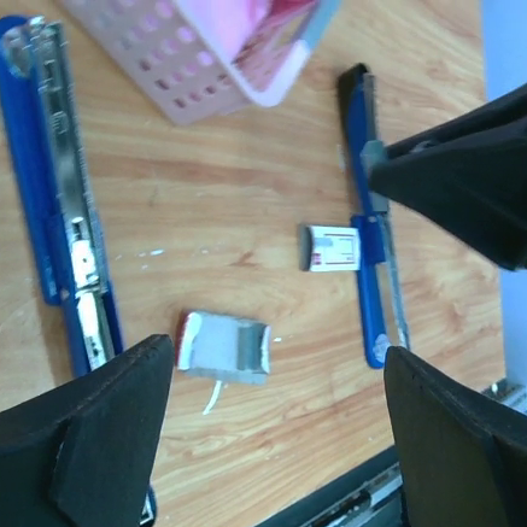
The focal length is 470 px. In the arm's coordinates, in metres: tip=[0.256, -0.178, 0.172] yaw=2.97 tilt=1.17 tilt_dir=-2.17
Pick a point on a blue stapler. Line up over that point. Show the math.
Blue stapler: pixel (25, 47)
Spot straight below the gripper: (91, 347)
Offset right in the picture: about -0.046 m
Offset up in the picture: about 0.149 m
Picture right, in the arm's axes = (cos(yaw), sin(yaw)) = (cos(2.97), sin(2.97)) = (-0.985, 0.171)
Picture up, in the arm's axes = (-sin(yaw), cos(yaw)) = (-0.171, -0.985)
Move = offset right * picture right + offset up * picture up = -0.046 * (-0.985, 0.171) + 0.149 * (-0.171, -0.985) = (0.020, -0.155) m
New position = tip + move = (0.256, -0.178) + (0.020, -0.155) = (0.276, -0.333) m
Distance to move = sqrt(0.020^2 + (-0.155)^2) = 0.156 m
Lined up already (within 0.02 m)? 0.156 >= 0.02, so no
